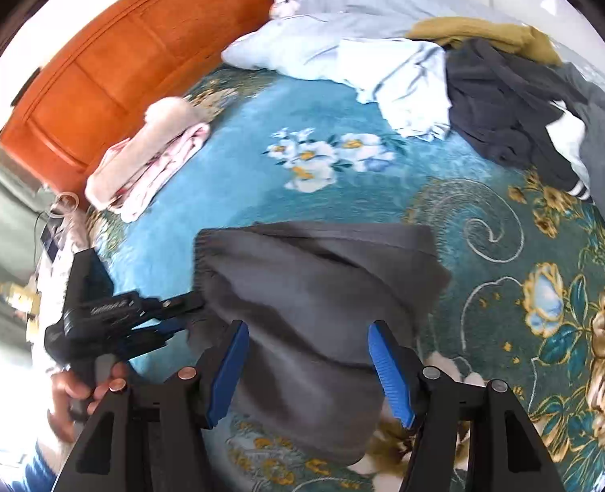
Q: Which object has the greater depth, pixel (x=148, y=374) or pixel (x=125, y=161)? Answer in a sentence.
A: Pixel (x=125, y=161) lies farther out.
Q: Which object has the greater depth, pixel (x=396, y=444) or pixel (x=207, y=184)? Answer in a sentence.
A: Pixel (x=207, y=184) lies farther out.
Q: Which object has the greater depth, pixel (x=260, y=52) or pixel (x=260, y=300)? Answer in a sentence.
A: Pixel (x=260, y=52) lies farther out.
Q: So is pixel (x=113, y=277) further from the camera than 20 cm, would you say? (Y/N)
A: Y
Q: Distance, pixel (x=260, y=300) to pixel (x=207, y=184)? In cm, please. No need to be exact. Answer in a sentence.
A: I get 32 cm.
